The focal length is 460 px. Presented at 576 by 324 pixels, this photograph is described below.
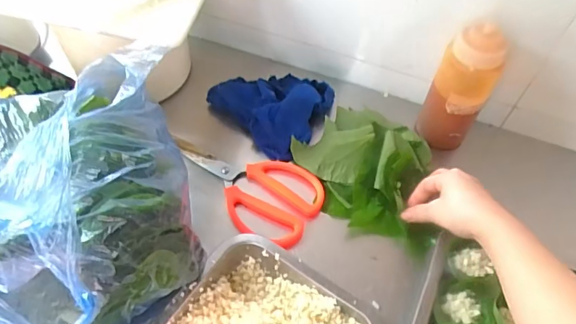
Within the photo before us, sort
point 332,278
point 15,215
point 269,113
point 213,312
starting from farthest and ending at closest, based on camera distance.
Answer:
point 269,113 → point 332,278 → point 213,312 → point 15,215

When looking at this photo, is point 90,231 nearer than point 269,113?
Yes

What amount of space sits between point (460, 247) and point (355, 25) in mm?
324

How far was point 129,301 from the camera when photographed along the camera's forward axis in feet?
1.33

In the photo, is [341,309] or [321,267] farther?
[321,267]

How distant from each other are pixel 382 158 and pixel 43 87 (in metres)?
0.44

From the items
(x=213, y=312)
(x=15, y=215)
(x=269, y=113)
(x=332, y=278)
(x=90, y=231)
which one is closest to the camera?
(x=15, y=215)

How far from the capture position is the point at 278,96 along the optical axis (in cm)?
59.5

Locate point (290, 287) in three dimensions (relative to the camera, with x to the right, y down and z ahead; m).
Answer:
(0.003, 0.130, 0.475)

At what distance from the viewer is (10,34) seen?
0.63m

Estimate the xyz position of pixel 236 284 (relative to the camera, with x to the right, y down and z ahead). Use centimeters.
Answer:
(-5.5, 13.0, 48.8)

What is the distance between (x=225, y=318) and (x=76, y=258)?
6.23 inches

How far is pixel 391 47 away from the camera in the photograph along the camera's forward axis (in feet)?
2.04

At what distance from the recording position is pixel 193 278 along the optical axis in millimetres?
448

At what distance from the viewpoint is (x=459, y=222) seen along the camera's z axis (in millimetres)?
445

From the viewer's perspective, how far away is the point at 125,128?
422mm

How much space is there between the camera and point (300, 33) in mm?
649

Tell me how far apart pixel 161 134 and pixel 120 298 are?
0.532 feet

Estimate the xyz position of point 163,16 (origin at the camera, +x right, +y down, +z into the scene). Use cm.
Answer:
(-11.8, -13.8, 43.5)

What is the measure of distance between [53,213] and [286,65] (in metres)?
0.42

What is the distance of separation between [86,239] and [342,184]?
0.986 feet

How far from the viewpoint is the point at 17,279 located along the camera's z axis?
38.1 centimetres

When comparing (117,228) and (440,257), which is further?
(440,257)
